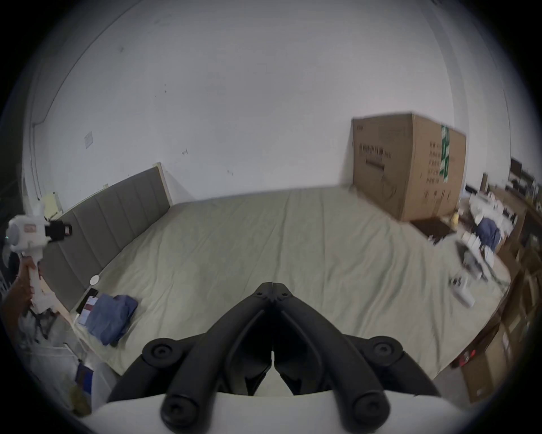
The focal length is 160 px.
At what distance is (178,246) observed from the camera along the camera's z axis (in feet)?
2.09

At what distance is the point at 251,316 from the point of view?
71 mm

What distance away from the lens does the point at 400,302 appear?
0.29 m

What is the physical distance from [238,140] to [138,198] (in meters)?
0.80

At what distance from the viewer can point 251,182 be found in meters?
1.17

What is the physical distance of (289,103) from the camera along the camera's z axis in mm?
900

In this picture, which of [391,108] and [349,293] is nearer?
[349,293]

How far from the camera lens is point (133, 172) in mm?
1100

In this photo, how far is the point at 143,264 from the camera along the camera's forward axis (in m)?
0.53

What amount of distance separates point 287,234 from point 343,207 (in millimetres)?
378

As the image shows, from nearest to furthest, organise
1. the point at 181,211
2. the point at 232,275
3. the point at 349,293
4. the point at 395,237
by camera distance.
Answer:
the point at 349,293 → the point at 232,275 → the point at 395,237 → the point at 181,211

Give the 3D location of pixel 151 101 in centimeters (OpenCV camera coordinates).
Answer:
(-96.4, -93.2, 83.0)

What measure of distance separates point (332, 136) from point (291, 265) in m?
0.96

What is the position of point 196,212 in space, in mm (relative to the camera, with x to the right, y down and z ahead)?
(-491, -36, 987)

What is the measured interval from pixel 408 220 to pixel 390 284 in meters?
0.45

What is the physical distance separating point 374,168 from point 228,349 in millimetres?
1029

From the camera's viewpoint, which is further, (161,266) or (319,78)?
(319,78)

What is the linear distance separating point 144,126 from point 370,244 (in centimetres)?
170.4

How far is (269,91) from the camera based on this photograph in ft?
2.82

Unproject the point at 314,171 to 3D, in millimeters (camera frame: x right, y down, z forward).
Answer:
(319, -334, 1122)

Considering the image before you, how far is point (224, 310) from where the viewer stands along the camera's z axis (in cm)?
36.0

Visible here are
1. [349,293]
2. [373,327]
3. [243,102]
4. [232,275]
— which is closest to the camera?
[373,327]

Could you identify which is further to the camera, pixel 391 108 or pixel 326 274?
pixel 391 108
